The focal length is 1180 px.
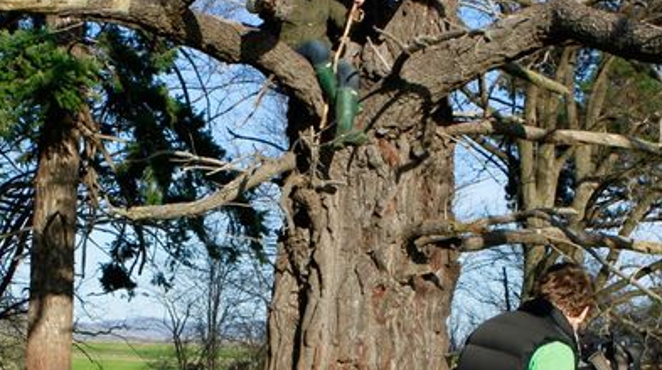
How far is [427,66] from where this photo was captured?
317 inches

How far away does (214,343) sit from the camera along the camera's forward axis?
2353cm

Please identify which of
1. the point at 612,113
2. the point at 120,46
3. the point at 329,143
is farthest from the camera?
the point at 612,113

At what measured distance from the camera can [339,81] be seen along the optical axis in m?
8.10

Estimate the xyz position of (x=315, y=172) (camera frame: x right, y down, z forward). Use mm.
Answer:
(-105, -88, 8200)

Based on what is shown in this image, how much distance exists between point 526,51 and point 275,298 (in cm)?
262

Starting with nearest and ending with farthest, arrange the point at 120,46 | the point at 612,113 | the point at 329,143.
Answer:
the point at 329,143, the point at 120,46, the point at 612,113

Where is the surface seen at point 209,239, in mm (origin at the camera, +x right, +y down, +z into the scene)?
(-1512, 684, 14707)

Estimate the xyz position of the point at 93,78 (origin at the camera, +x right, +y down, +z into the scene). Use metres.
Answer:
(-2.56, -1.15, 12.74)

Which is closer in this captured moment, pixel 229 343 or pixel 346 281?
pixel 346 281

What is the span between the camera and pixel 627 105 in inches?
864

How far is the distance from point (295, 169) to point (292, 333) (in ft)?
3.91

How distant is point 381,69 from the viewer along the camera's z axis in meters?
8.38

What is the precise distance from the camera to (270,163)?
322 inches

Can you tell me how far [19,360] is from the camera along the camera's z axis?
25.0 meters

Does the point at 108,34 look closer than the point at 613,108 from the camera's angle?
Yes

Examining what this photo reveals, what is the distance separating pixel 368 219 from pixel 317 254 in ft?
1.42

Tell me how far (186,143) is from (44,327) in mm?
2839

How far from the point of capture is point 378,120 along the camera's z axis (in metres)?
8.31

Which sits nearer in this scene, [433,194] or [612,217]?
[433,194]

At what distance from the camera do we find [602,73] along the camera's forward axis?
22385 millimetres

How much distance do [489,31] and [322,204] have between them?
172 cm

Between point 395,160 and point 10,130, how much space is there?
5.84m
